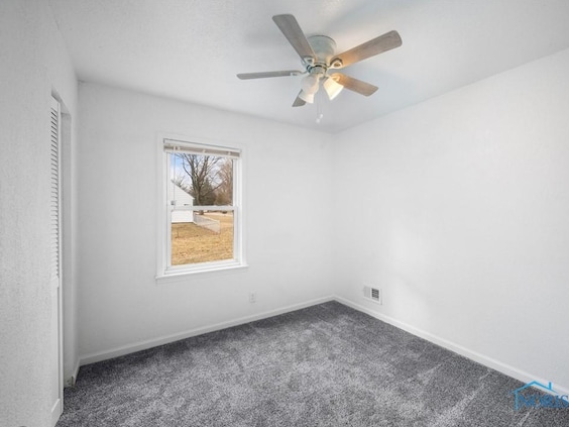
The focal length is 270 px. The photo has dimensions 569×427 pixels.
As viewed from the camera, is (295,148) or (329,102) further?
(295,148)

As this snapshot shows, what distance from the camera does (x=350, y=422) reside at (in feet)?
5.64

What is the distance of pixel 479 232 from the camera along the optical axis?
2310mm

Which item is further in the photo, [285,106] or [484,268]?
[285,106]

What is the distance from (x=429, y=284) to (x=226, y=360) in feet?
7.01

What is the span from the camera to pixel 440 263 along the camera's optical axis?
8.56 feet

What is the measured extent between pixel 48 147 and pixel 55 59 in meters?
0.67

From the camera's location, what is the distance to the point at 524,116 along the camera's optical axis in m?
2.02

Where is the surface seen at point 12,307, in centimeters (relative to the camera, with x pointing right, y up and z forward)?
(-96, -33, 100)

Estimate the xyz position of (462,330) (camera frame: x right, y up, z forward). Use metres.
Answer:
(1.69, -1.10, 2.43)

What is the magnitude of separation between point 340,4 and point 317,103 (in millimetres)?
1389

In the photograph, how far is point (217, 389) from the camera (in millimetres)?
2079

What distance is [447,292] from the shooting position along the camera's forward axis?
2.55 meters

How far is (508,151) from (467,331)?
1638 millimetres

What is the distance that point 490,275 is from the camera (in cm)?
224

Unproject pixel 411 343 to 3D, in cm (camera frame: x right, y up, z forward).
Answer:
(129, -132, 264)

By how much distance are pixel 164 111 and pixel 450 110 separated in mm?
2839

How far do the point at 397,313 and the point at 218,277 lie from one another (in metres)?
2.11

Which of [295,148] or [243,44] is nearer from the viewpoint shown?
[243,44]

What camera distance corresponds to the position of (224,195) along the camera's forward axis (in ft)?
10.7

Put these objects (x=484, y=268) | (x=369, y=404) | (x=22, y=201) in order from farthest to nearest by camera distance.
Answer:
(x=484, y=268) → (x=369, y=404) → (x=22, y=201)

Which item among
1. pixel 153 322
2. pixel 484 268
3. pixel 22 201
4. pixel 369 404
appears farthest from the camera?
pixel 153 322

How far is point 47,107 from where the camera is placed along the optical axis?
1.46 meters
